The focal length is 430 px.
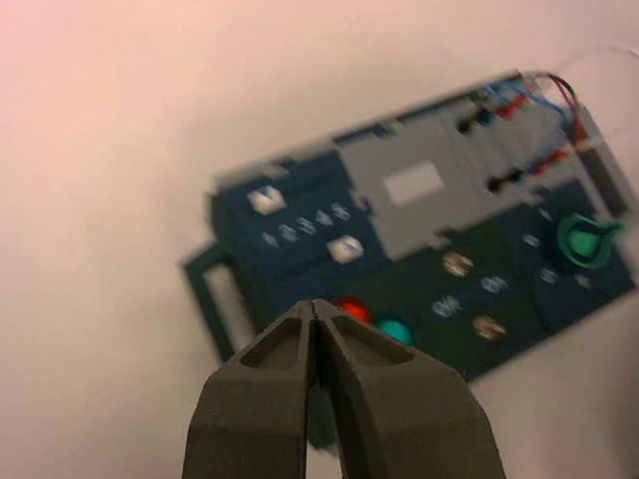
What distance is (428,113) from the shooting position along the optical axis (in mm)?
377

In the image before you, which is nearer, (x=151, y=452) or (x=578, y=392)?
(x=151, y=452)

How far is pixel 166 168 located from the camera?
40.0 centimetres

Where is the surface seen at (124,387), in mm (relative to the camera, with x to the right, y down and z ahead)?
(-165, 126, 352)

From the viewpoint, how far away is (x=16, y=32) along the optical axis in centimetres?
39.5

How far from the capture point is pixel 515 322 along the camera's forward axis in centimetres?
35.4

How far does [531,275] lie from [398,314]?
12.1 centimetres

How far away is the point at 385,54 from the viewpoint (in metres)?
0.483

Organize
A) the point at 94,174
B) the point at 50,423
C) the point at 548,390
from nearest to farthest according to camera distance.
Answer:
the point at 50,423
the point at 94,174
the point at 548,390

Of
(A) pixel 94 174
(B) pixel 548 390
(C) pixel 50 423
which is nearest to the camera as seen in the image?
(C) pixel 50 423

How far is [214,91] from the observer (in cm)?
42.8

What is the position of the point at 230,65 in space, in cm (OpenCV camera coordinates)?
(-9.2, -17.9, 43.8)

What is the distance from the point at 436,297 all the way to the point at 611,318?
0.839ft

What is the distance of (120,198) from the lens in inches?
15.12

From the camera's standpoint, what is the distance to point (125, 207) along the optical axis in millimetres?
383

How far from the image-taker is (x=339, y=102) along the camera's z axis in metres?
0.457

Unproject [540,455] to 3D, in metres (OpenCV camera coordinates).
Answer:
(0.209, 0.206, 0.425)

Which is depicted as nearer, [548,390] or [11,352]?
[11,352]

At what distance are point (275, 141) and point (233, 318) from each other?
0.589 ft

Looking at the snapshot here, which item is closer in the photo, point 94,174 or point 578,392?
point 94,174

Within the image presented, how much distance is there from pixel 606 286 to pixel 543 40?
323 mm

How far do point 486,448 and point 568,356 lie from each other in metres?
0.451

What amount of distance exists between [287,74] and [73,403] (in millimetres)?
370
